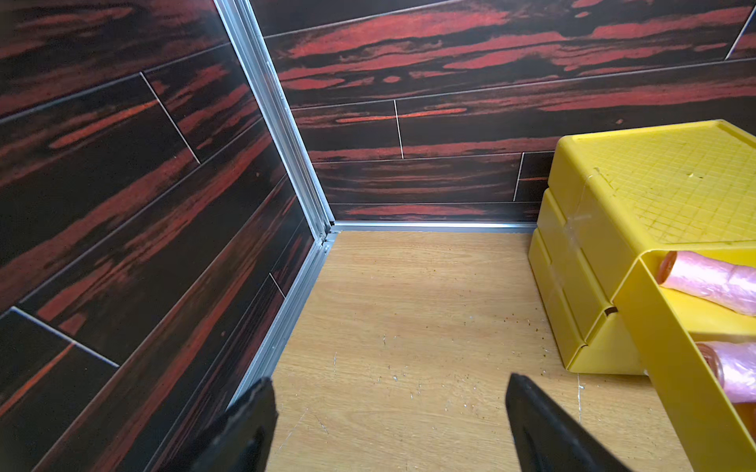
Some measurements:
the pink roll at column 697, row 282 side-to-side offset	right by 10.6 inches
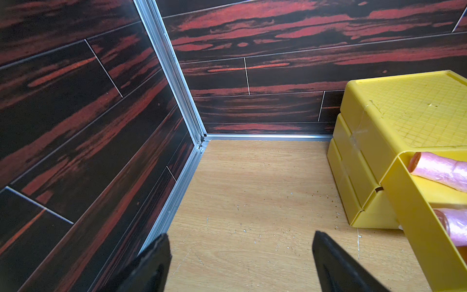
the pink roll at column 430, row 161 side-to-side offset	right by 10.5 inches
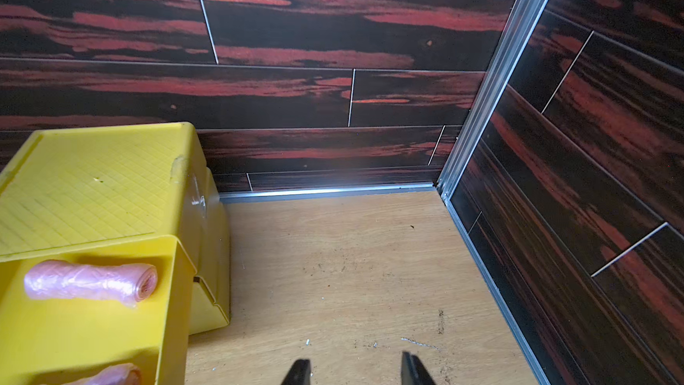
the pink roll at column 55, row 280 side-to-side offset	left by 11.3 inches
